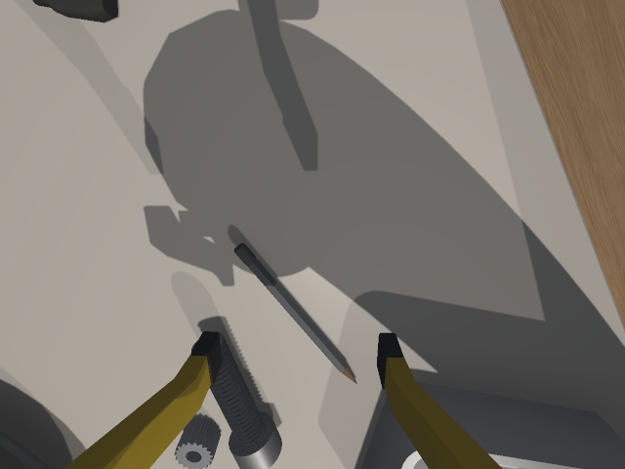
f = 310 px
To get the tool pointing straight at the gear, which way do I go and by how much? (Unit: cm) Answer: Left: 7cm; down: 10cm
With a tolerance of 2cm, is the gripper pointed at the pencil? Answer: Yes
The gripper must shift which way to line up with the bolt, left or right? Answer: Left
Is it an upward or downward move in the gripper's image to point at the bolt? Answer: Down
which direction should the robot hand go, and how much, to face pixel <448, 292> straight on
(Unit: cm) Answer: Right: 9cm; up: 0cm
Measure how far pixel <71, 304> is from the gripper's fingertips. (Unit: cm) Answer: About 15cm
